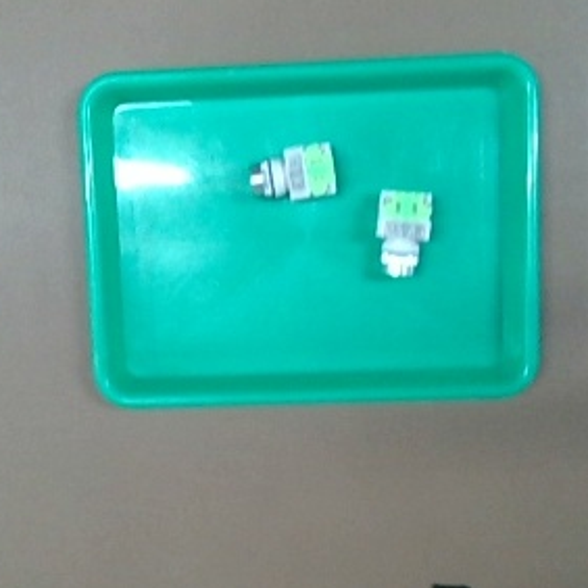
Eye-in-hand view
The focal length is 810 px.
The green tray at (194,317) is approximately 34 cm in width.
